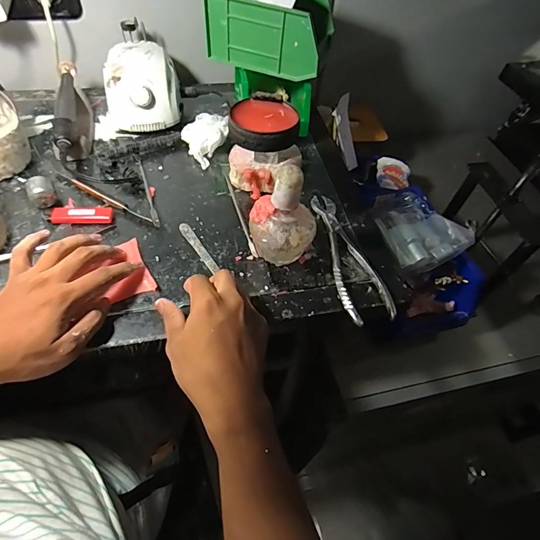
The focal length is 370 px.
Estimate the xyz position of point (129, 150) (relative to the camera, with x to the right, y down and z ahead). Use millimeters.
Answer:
(-200, -170, 529)

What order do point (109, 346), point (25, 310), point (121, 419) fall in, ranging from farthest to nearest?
point (121, 419) > point (109, 346) > point (25, 310)

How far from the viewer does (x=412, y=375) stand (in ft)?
1.804

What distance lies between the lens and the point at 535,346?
58.5 centimetres

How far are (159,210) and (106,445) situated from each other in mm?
304

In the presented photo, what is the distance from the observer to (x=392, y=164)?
0.682m

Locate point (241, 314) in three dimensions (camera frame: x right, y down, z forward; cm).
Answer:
(-2.5, 3.9, 32.8)

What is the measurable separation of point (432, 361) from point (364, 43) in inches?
23.39

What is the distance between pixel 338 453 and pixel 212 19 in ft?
3.233

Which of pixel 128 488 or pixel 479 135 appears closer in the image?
pixel 128 488

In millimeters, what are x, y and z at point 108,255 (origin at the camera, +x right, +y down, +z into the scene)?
(-175, -16, 404)

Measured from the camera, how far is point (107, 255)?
0.401m

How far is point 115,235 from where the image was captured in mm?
452

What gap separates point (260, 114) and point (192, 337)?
0.787 ft

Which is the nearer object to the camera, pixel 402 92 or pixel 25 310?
pixel 25 310

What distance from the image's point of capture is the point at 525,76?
749 mm

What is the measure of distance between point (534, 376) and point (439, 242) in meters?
0.603

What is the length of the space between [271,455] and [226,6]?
529mm

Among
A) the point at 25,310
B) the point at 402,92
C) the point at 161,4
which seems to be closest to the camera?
the point at 25,310

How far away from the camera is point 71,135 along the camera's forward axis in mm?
500

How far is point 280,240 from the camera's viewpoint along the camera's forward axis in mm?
400

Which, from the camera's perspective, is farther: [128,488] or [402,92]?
[402,92]

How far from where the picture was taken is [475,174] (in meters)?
0.542
